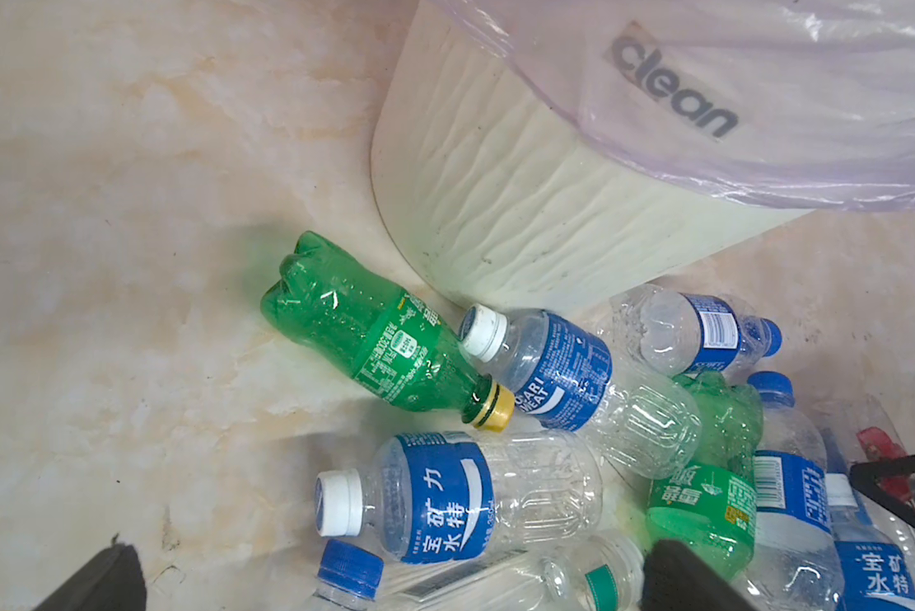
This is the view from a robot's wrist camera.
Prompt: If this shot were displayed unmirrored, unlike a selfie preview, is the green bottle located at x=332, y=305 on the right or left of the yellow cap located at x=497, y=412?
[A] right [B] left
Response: [B] left

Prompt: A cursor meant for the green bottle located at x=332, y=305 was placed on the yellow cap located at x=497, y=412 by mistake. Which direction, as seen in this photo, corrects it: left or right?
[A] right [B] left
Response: [B] left

